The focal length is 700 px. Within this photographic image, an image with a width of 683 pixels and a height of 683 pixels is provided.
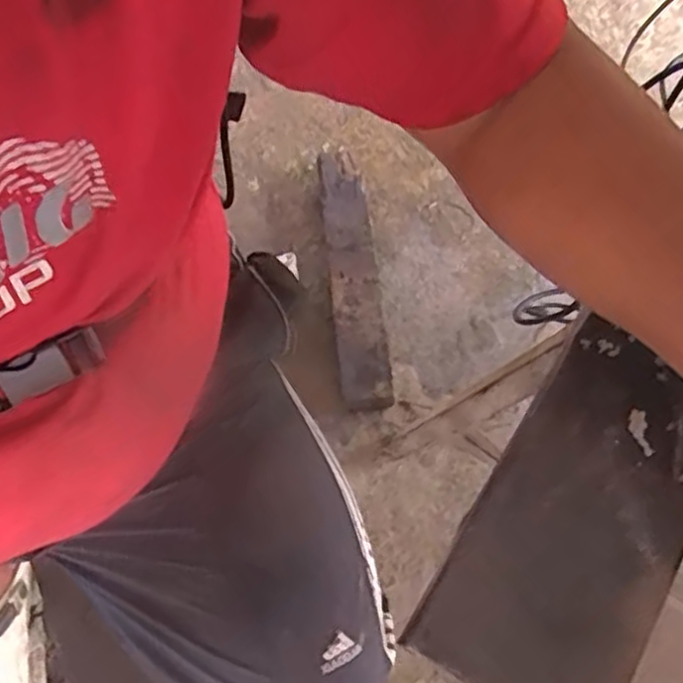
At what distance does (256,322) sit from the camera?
1.827ft

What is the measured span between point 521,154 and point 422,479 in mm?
612

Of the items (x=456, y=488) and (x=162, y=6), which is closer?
(x=162, y=6)

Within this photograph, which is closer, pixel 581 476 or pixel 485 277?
pixel 581 476

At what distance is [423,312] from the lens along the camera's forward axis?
0.965 m

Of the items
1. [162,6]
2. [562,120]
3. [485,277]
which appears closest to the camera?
[162,6]

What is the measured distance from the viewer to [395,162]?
3.545 ft

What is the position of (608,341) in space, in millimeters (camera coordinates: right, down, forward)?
(149, 0, 395)

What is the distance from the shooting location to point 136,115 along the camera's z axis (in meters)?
0.251

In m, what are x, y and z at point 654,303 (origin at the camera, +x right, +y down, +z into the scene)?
(0.143, -0.017, 0.321)

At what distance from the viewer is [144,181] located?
0.906 ft

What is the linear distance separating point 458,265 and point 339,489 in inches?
19.75

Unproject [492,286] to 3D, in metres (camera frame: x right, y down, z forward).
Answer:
(0.206, -0.075, 0.958)

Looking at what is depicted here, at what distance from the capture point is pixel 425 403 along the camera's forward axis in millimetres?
903

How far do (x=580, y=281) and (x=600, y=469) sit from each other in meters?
0.098

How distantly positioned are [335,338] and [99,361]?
576 millimetres

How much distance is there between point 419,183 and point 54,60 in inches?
34.70

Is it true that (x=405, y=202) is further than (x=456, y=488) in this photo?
Yes

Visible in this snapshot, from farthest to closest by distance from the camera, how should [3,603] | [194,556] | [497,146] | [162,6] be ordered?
1. [3,603]
2. [194,556]
3. [497,146]
4. [162,6]

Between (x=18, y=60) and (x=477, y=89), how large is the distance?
0.619 feet

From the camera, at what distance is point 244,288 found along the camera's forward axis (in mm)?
573

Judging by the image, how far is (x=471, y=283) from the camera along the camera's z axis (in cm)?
96.5

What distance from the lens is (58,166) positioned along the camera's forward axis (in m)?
0.247
